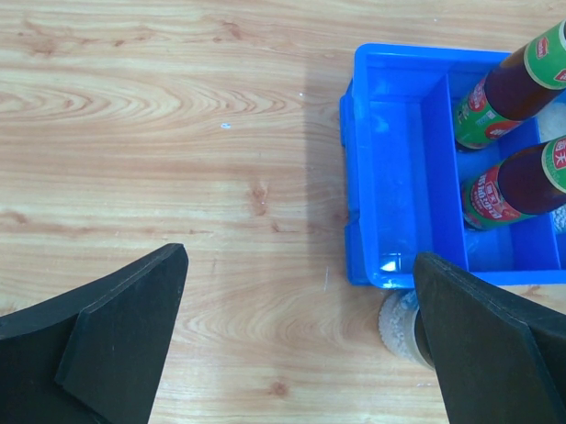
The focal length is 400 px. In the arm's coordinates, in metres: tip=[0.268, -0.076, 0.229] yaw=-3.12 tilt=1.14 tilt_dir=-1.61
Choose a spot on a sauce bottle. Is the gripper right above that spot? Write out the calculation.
Sauce bottle: pixel (524, 83)
Going straight down, the gripper lands at: (270, 290)
Error right in the image ≈ 0.174 m
Error up in the image ≈ 0.145 m
Image right, in the arm's axes = (cos(yaw), sin(yaw)) = (cos(-3.12), sin(-3.12)) = (-1.000, -0.022)
Image up, in the arm's axes = (-sin(yaw), cos(yaw)) = (0.022, -1.000)
Move = error right × image right + error up × image up = 0.174 × (-1.000, -0.022) + 0.145 × (0.022, -1.000) = (-0.171, -0.149) m
New position = tip + move = (0.268, -0.076) + (-0.171, -0.149) = (0.097, -0.225) m
Length of the move = √((-0.171)² + (-0.149)²) = 0.227 m
Lined up (within 0.02 m)? 0.227 ≥ 0.02, so no
